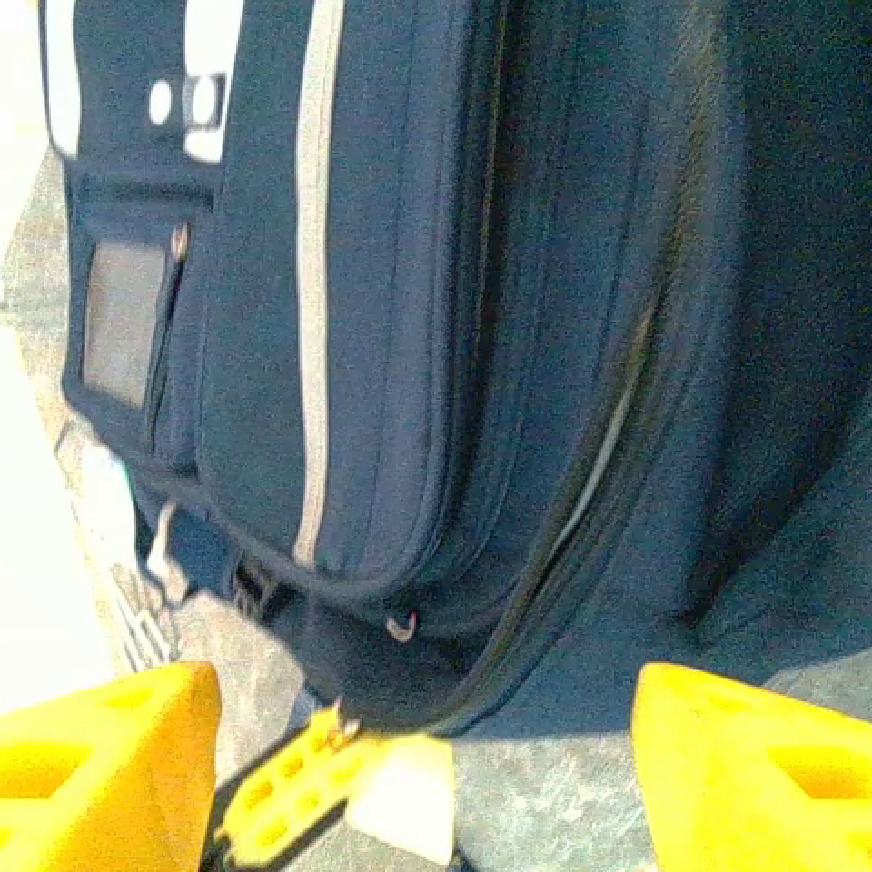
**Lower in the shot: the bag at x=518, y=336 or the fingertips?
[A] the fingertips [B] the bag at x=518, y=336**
A

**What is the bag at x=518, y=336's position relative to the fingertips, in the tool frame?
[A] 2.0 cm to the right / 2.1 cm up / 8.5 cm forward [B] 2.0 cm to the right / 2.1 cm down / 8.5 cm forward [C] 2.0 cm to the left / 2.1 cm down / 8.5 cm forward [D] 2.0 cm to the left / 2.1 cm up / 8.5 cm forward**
A

